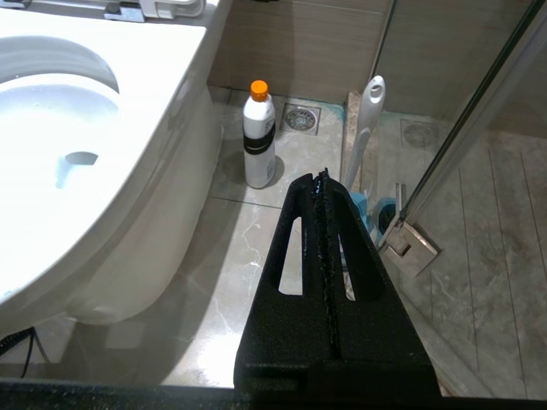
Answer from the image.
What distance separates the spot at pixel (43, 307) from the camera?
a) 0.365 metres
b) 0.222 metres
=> a
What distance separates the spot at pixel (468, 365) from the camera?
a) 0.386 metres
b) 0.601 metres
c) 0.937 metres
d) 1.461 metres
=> b
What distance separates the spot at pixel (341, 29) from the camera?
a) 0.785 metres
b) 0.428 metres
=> a
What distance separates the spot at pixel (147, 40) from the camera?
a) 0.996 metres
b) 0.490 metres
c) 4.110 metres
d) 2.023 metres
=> b
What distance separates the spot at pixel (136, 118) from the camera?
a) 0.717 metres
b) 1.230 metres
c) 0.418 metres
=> c
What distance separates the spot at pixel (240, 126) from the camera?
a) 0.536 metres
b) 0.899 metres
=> b
